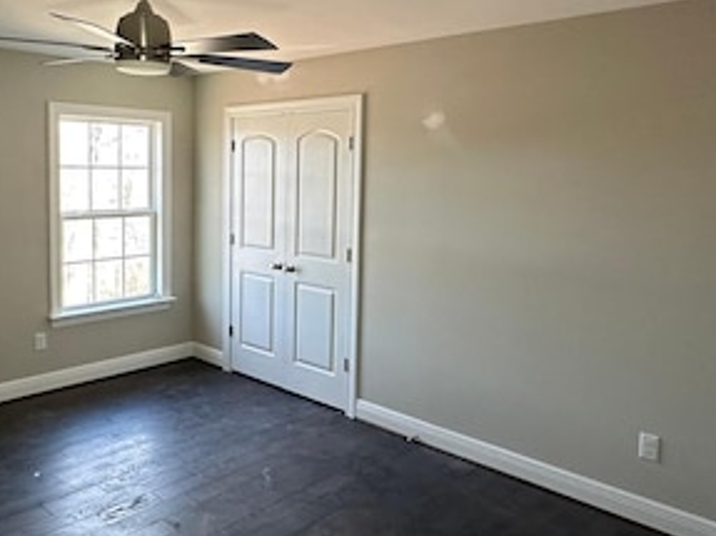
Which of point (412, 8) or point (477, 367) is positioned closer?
point (412, 8)

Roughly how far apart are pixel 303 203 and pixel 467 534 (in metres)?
2.29

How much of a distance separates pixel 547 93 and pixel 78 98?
3.09 meters

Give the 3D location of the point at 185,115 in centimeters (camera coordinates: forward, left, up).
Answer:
(497, 141, 124)

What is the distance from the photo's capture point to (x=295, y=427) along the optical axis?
4.11m

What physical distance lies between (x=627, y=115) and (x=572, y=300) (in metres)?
0.92

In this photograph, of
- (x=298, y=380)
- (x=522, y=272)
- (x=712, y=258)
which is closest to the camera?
(x=712, y=258)

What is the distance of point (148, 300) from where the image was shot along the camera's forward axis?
495 cm

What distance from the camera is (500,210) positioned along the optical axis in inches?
140

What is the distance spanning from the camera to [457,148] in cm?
366

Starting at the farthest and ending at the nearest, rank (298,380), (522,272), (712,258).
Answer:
(298,380), (522,272), (712,258)

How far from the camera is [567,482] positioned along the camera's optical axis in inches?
137

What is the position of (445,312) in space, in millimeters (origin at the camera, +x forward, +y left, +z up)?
(3835, -472, -239)

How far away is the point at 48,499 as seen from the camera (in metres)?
3.05

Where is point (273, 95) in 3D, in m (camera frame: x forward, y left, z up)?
(4.47, 0.63, 1.24)

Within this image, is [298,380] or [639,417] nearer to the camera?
[639,417]

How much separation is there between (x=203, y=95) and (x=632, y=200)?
3251 mm

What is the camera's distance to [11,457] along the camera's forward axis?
11.2 feet

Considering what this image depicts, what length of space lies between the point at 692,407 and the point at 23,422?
12.0 ft

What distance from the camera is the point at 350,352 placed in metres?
4.28

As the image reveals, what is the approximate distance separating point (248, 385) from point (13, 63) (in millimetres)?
2775

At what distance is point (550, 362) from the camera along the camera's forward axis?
3.48 m

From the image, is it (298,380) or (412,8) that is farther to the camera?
(298,380)
